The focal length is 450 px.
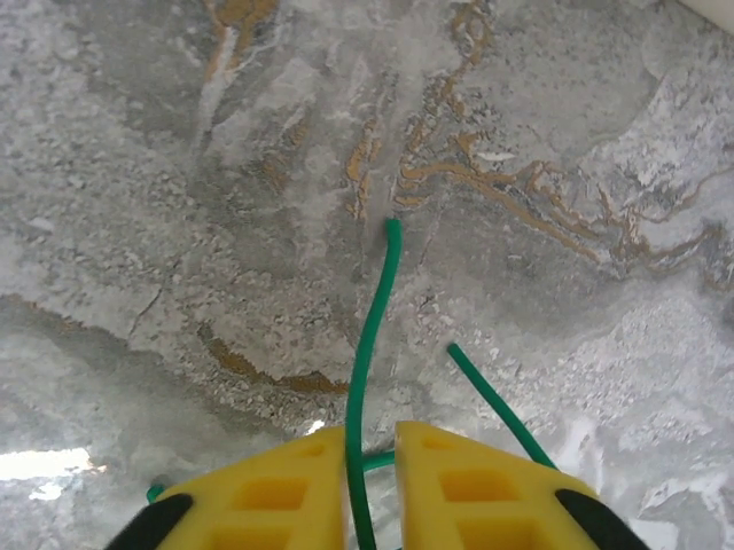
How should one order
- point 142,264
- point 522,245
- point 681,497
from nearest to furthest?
point 142,264, point 522,245, point 681,497

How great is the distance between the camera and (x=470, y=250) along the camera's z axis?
11.0 centimetres

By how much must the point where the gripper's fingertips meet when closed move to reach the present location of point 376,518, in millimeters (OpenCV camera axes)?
(1, 28, 23)

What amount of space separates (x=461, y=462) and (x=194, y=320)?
57 millimetres

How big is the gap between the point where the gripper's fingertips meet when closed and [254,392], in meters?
0.028

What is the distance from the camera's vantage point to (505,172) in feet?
0.358

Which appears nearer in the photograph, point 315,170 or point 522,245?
point 315,170

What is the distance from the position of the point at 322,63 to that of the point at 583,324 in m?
0.100

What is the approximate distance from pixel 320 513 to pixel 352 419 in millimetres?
28

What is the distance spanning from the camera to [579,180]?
0.118 m

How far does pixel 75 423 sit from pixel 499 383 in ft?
0.326

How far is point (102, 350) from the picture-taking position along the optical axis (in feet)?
0.277

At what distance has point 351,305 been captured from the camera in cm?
10.1

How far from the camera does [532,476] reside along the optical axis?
6.8cm

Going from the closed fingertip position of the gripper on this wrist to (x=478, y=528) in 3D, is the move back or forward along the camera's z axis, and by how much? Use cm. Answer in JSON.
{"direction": "back", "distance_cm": 3.4}

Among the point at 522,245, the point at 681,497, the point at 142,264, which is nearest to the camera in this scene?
the point at 142,264

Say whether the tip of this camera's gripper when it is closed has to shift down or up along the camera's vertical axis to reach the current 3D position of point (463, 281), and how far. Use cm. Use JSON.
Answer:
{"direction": "up", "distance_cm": 3.4}

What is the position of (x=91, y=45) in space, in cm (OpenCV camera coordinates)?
(-4.7, -3.9, 7.4)

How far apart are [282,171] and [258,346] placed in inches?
1.46

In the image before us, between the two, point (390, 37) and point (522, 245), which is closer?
point (390, 37)

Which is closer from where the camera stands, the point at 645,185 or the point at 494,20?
the point at 494,20

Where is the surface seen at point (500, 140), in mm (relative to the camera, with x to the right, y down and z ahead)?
(32, -32, 107)

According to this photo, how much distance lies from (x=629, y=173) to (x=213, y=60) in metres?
0.110

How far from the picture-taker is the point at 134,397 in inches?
3.48

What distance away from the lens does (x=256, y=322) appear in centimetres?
9.4

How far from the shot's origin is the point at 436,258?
107 millimetres

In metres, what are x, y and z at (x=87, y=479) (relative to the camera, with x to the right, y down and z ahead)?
(-0.056, 0.041, 0.088)
